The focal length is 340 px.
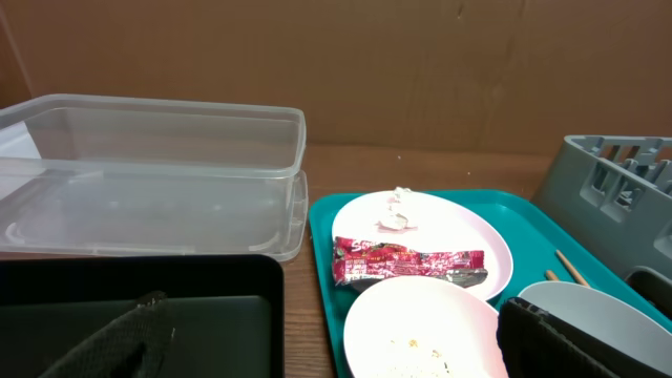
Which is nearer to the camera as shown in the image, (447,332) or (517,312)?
(517,312)

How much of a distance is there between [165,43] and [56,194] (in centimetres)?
30.7

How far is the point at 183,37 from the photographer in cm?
51.4

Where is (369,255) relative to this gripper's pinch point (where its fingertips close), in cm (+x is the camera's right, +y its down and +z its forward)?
(2.9, 2.5, 20.8)

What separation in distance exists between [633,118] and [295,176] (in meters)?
0.68

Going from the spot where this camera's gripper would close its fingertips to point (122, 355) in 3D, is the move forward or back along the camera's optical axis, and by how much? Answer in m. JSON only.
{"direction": "back", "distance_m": 0.021}

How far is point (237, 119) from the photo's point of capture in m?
0.44

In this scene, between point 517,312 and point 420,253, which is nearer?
point 517,312

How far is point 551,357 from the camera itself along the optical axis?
0.241 feet

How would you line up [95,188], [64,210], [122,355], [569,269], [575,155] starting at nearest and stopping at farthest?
[122,355] → [95,188] → [64,210] → [569,269] → [575,155]

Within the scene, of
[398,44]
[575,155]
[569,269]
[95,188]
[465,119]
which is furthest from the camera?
[465,119]

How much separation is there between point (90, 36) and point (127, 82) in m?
0.08

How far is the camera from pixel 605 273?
0.35 meters

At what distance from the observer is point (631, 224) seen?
35.3 cm

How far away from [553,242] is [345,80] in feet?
1.24

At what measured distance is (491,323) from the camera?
0.25m

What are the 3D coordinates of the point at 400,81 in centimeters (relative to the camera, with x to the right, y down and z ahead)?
(10.5, -18.0, 56.6)

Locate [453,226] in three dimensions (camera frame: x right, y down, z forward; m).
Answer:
(0.138, 0.043, 0.405)

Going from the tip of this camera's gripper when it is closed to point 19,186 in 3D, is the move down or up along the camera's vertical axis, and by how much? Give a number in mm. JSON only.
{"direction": "up", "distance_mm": 37}

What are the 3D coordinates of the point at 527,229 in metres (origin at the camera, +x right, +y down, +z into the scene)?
(0.240, 0.050, 0.427)

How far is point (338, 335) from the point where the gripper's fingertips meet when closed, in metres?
0.19

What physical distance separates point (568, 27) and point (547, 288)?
47.0 centimetres

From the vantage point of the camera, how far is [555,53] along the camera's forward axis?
0.56 m

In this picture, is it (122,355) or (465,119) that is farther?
(465,119)

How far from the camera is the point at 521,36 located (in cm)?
53.9

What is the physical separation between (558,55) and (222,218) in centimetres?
58.6

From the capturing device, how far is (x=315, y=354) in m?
0.26
